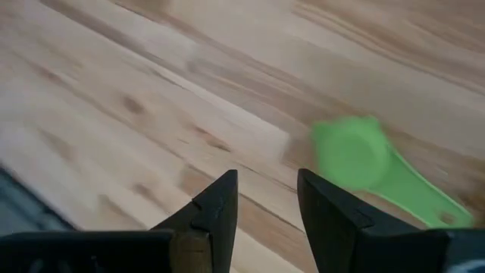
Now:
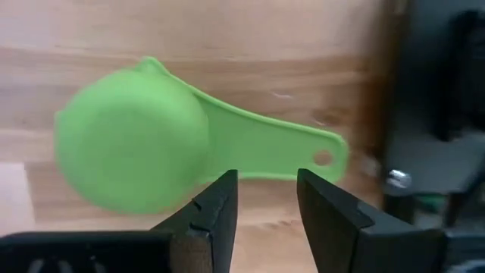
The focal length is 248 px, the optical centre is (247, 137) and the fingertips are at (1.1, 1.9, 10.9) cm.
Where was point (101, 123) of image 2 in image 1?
[343, 139]
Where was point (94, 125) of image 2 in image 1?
[340, 138]
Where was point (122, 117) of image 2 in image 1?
[353, 141]
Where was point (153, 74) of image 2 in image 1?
[373, 127]
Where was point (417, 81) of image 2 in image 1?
out of view
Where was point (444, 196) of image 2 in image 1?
out of view
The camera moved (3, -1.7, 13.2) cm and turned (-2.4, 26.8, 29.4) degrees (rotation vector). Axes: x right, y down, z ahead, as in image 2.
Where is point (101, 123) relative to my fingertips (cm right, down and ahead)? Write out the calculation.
Match in image 1: (343, 139)
Lens distortion: small
With the camera's turn undone = (343, 139) rotated by (2.4, -26.8, -29.4) degrees = (214, 113)
Parallax in x = 214 - 101 = 113 px
Pixels from centre = 214 - 247 = -33 px
Depth = (focal length * move right - pixels from centre * move ahead) / parallax = (248 * 3 - (-33) * 13.2) / 113 = (744 - (-435.6)) / 113 = 1179.6 / 113 = 10.4 cm
Right of the camera = (x - centre x) * depth / focal length = (101 - 247) * 10.4 / 248 = -6.1 cm
Down from the camera = (y - centre y) * depth / focal length = (123 - 137) * 10.4 / 248 = -0.6 cm
From the fingertips = (right, down, depth) - fingertips = (-6.1, -0.6, 10.4) - (1.1, 1.9, 10.9) = (-7.2, -2.5, -0.5) cm
Would closing now pinch that exact spot? no
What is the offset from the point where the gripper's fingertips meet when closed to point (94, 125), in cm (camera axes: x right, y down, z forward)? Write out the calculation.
Match in image 1: (340, 138)
Lens distortion: small
With the camera's turn undone = (340, 138) rotated by (2.4, -26.8, -29.4) degrees = (211, 113)
Parallax in x = 211 - 94 = 117 px
Pixels from centre = 211 - 247 = -36 px
Depth = (focal length * move right - pixels from centre * move ahead) / parallax = (248 * 3 - (-36) * 13.2) / 117 = (744 - (-475.2)) / 117 = 1219.2 / 117 = 10.4 cm
Right of the camera = (x - centre x) * depth / focal length = (94 - 247) * 10.4 / 248 = -6.4 cm
Down from the camera = (y - centre y) * depth / focal length = (125 - 137) * 10.4 / 248 = -0.5 cm
From the fingertips = (right, down, depth) - fingertips = (-6.4, -0.5, 10.4) - (1.1, 1.9, 10.9) = (-7.5, -2.4, -0.5) cm
Would closing now pinch that exact spot? no
